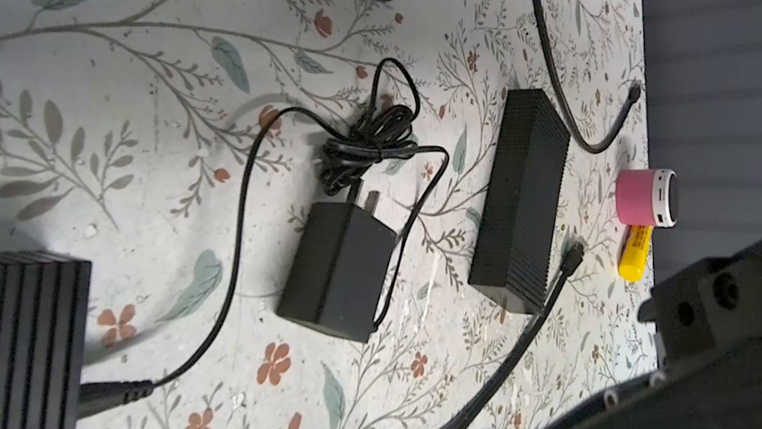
Input: the power adapter near (329,302), width
(Unit: millimeters) Leave out the unit.
Output: 39
